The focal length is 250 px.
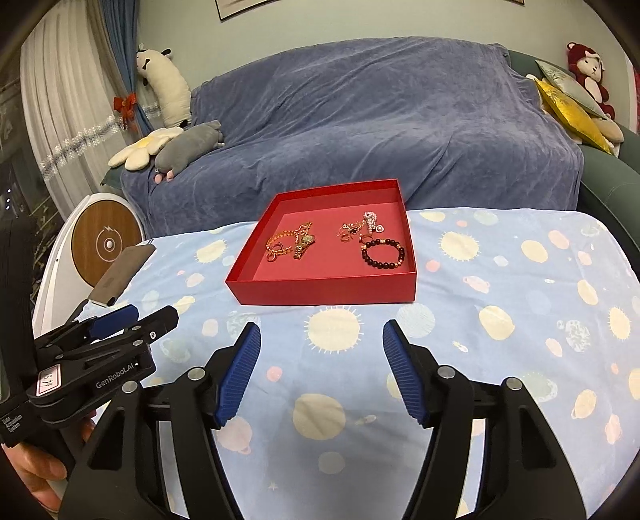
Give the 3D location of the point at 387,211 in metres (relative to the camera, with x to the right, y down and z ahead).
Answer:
(0.122, -0.088, 0.429)

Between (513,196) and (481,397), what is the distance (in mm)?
928

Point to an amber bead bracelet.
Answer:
[280, 244]

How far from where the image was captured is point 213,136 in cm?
117.1

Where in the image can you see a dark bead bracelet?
[383,254]

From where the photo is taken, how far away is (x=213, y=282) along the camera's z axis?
1.270 feet

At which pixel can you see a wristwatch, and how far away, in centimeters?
[305,244], 40.0 centimeters

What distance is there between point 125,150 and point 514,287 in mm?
1734

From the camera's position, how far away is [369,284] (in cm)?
26.7

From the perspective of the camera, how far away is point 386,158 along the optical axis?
0.751 meters

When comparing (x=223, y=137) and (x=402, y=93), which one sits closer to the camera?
(x=402, y=93)

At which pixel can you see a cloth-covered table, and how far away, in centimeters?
(500, 360), 19.4 centimeters

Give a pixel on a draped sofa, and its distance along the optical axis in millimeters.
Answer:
(380, 119), 920 millimeters

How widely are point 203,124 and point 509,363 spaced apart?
1563 millimetres

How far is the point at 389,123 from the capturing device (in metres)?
0.874

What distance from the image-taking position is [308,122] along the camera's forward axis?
3.446 feet

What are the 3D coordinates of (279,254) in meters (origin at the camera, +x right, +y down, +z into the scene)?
(-0.066, -0.009, 0.404)

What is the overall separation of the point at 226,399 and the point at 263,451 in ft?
0.589

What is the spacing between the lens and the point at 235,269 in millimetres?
333

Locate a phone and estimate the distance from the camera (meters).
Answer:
(122, 274), 0.464 meters

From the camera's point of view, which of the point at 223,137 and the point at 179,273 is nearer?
the point at 179,273

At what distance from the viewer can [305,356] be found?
260mm

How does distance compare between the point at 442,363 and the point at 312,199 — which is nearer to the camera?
the point at 442,363
